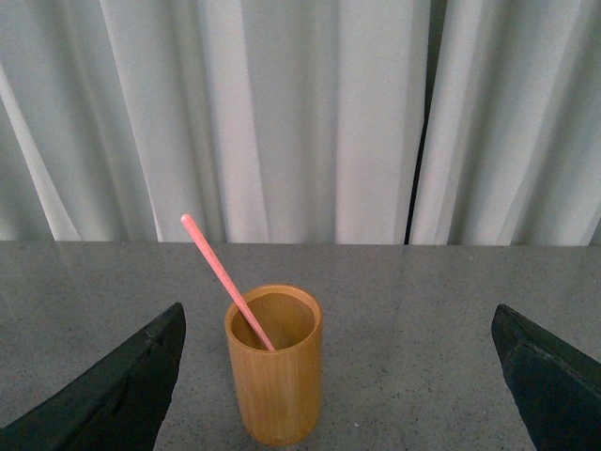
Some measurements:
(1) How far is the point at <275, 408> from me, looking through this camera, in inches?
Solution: 12.1 in.
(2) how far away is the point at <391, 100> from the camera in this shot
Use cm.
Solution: The depth is 51.6 cm.
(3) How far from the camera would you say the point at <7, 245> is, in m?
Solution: Its depth is about 0.653 m.
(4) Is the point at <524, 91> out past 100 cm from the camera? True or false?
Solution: false
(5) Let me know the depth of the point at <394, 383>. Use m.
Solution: 0.398 m, roughly.
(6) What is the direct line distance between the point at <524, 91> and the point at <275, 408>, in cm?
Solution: It's about 52.2 cm.
